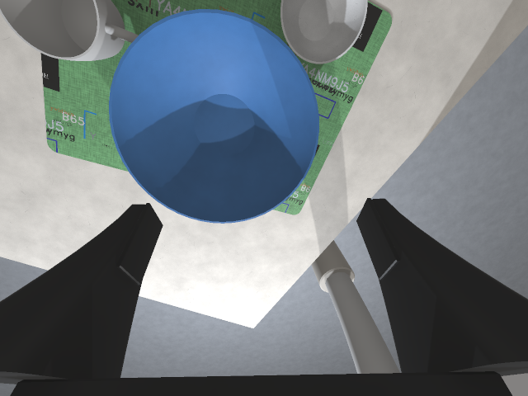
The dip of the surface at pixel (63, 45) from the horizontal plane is 82°.
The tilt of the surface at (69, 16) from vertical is 90°.
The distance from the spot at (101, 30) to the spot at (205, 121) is 15.3 centimeters.
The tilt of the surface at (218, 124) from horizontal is 0°.
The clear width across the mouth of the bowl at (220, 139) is 25.2 centimeters.
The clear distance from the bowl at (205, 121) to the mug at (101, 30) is 2.3 centimeters.
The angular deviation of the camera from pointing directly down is 28°.
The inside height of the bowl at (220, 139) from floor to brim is 9.3 centimeters.
